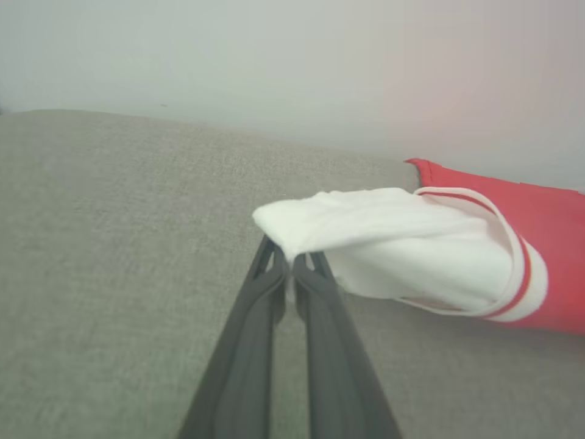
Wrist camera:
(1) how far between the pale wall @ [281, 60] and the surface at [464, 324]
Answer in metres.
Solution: 0.382 metres.
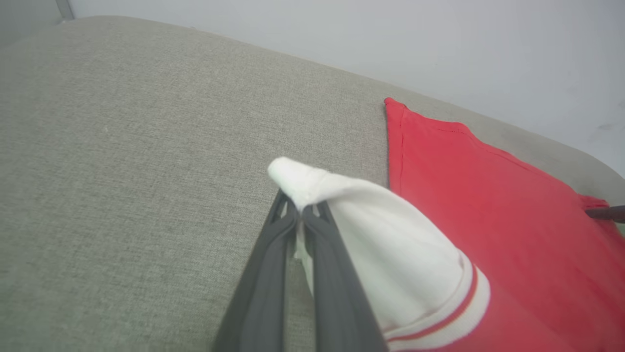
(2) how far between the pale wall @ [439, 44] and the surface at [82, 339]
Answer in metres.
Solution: 0.664 metres.
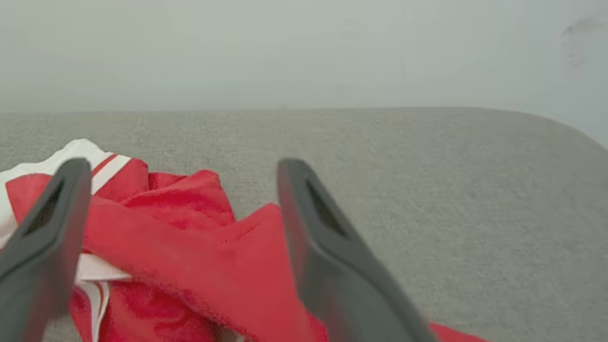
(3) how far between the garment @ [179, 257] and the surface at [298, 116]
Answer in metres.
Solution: 0.259 metres.
